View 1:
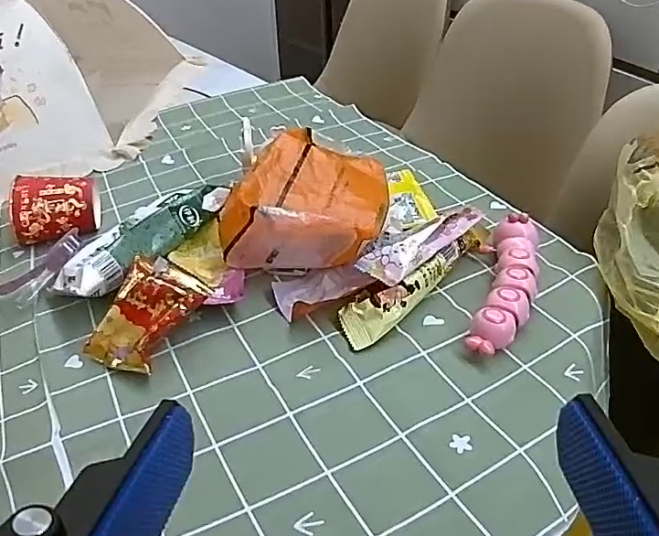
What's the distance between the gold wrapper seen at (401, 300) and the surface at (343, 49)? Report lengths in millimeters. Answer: The real-world distance between the gold wrapper seen at (401, 300) and the surface at (343, 49) is approximately 1303 millimeters.
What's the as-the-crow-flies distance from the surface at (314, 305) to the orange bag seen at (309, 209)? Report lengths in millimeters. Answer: The 3D distance between the surface at (314, 305) and the orange bag seen at (309, 209) comes to 75 millimeters.
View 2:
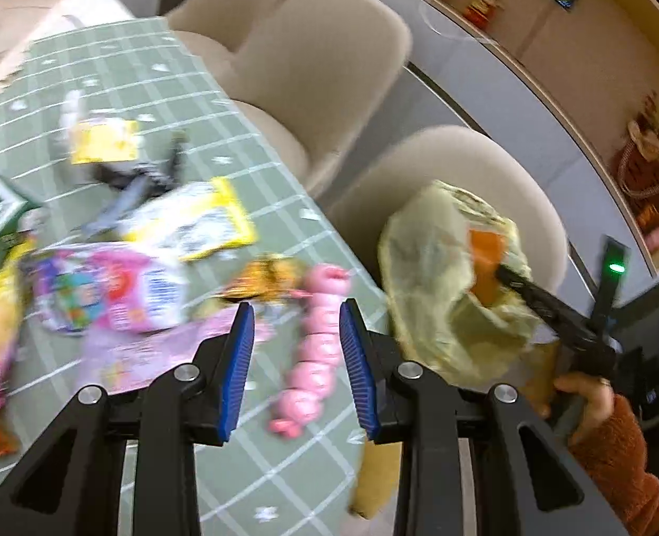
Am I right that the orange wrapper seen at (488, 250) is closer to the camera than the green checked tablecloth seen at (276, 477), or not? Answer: No.
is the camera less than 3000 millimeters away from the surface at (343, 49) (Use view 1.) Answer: Yes.
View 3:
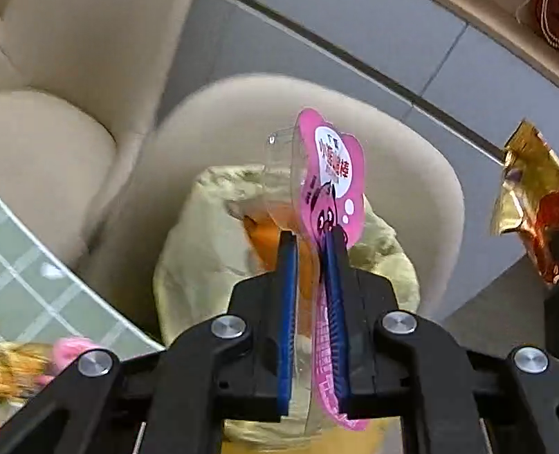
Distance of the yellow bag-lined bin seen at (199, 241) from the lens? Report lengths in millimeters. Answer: Looking through the camera, the yellow bag-lined bin seen at (199, 241) is about 323 millimeters away.
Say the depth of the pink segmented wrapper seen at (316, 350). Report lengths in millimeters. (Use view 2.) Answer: The camera sees the pink segmented wrapper seen at (316, 350) at a depth of 243 millimeters.
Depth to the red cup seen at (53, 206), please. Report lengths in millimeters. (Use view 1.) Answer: From the lens, the red cup seen at (53, 206) is about 484 millimeters away.
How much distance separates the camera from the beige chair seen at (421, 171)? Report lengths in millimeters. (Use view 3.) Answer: Measured from the camera, the beige chair seen at (421, 171) is 446 millimeters away.
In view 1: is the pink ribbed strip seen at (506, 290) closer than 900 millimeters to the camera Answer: Yes.
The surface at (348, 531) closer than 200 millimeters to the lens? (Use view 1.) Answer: No.
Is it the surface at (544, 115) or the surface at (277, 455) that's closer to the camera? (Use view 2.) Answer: Looking at the surface at (544, 115) and the surface at (277, 455), what sits nearer the lens is the surface at (277, 455).
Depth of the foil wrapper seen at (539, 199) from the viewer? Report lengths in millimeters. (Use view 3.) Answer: The picture puts the foil wrapper seen at (539, 199) at a depth of 191 millimeters.
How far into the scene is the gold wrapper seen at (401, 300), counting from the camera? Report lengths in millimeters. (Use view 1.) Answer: Seen from the camera, the gold wrapper seen at (401, 300) lies at a depth of 387 millimeters.
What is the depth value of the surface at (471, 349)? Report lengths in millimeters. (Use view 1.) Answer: From the lens, the surface at (471, 349) is about 360 millimeters away.
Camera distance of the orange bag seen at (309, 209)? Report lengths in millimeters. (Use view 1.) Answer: From the look of it, the orange bag seen at (309, 209) is 422 millimeters from the camera.
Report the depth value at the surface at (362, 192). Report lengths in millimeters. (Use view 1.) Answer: The camera is separated from the surface at (362, 192) by 454 millimeters.
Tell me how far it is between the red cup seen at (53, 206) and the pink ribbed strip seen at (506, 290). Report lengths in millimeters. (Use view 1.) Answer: The 3D distance between the red cup seen at (53, 206) and the pink ribbed strip seen at (506, 290) comes to 405 millimeters.
